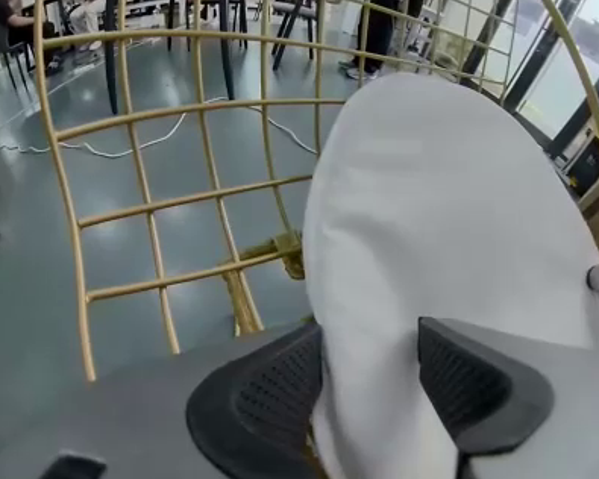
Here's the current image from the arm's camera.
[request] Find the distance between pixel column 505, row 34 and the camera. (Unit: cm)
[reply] roughly 123.8 cm
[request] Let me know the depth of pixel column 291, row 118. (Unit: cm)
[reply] roughly 103.8 cm
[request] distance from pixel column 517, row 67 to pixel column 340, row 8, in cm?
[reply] roughly 316.4 cm
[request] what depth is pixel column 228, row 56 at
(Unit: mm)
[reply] roughly 888 mm
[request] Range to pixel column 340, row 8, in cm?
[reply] roughly 280.5 cm
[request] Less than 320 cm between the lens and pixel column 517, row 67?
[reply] yes
